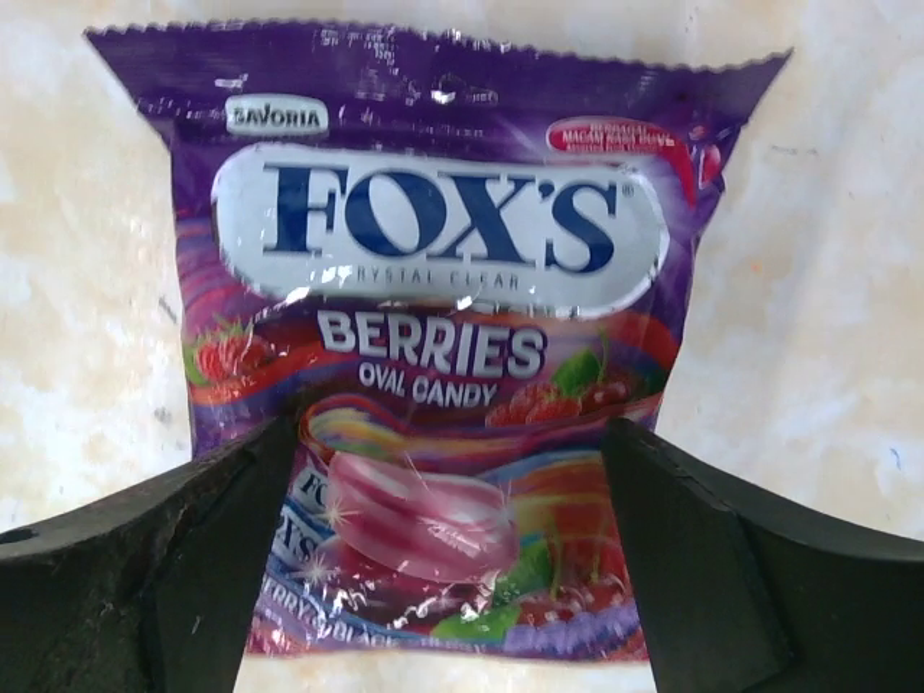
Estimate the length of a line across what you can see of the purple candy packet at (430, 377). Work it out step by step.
True span ≈ 15.0 cm
Opposite edges: (425, 647), (437, 35)
Apparent span = √((437 − 425)² + (647 − 35)²) = 612 px
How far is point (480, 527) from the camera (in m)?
0.14
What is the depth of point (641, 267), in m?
0.12
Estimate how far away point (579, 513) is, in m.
0.14
